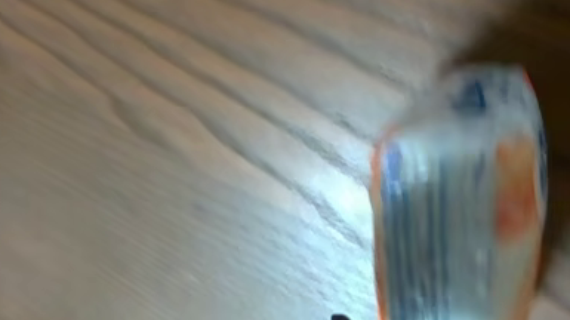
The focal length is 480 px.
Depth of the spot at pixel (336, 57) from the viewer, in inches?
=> 5.5 inches
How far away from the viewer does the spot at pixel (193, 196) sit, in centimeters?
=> 18.6 centimeters
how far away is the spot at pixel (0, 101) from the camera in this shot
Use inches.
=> 8.8 inches
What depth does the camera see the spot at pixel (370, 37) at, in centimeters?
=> 13.2 centimeters
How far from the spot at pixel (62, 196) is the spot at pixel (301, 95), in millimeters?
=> 141 millimeters
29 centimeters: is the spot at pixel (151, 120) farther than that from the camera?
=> No
